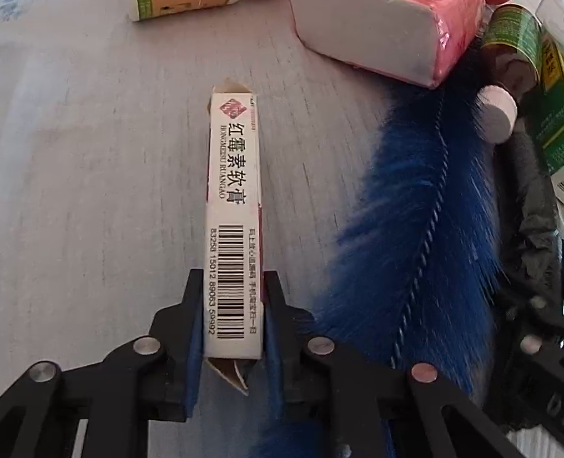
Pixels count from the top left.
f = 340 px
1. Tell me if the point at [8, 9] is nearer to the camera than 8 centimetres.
nope
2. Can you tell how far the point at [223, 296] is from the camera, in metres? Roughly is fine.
It's about 0.10 metres away.
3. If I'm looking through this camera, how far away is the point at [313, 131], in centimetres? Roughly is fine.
Roughly 15 centimetres from the viewpoint.
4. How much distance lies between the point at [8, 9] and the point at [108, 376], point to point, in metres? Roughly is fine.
About 0.29 metres apart.
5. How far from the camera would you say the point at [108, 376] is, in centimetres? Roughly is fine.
Somewhere near 7 centimetres.
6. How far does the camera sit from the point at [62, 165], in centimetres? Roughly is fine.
Maybe 13 centimetres.
